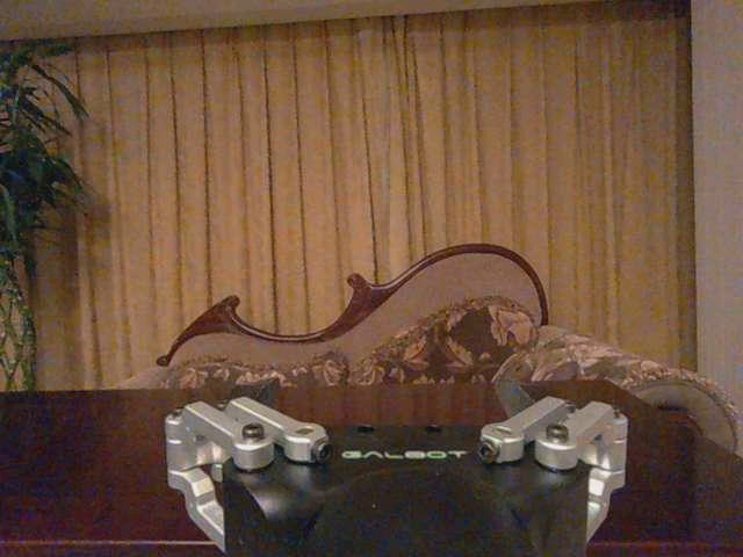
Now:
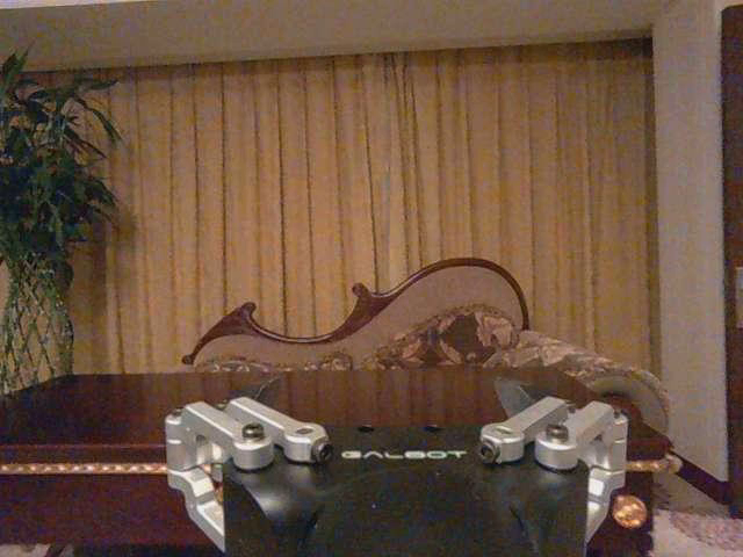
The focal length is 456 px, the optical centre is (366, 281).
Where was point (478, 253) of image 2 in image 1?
[489, 240]
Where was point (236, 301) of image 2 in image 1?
[220, 295]
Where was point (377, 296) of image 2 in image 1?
[376, 288]
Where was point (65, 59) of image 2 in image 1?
[24, 24]
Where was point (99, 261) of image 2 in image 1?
[70, 252]
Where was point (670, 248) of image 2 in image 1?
[710, 232]
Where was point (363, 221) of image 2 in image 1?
[361, 205]
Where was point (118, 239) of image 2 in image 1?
[90, 227]
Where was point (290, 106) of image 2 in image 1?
[279, 78]
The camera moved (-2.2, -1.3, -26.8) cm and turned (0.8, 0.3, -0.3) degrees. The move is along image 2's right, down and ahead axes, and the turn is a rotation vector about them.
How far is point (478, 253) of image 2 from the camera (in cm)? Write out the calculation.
Match in image 1: (489, 240)
Lens distortion: small
Corrected for the turn = (489, 240) rotated by (-0.8, -0.3, 0.3) degrees = (486, 247)
Disparity in x = 486 − 478 = 8 px, too small to triangulate
Depth ≈ 273.3 cm
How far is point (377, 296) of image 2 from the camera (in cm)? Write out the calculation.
Match in image 1: (376, 288)
Lens distortion: small
Corrected for the turn = (376, 288) rotated by (-0.8, -0.3, 0.3) degrees = (374, 294)
Disparity in x = 374 − 377 = -3 px, too small to triangulate
Depth ≈ 226.6 cm
